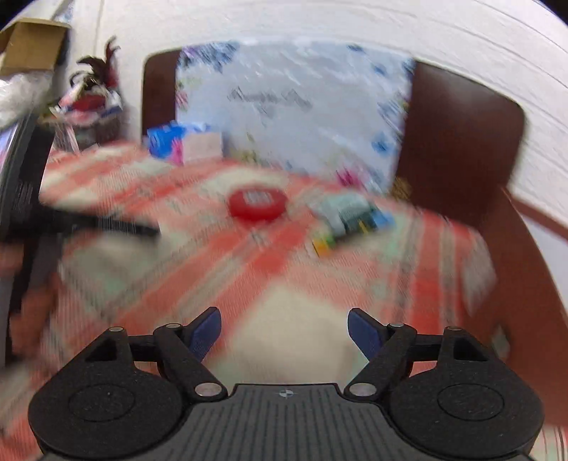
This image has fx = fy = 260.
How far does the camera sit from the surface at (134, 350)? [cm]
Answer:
7.5 cm.
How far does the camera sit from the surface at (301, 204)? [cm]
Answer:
33.9 cm.
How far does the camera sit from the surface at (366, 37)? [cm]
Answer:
31.3 cm.
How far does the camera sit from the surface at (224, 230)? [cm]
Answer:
27.4 cm.
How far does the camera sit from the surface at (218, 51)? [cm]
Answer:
39.9 cm.
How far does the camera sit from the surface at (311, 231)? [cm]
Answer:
29.2 cm.
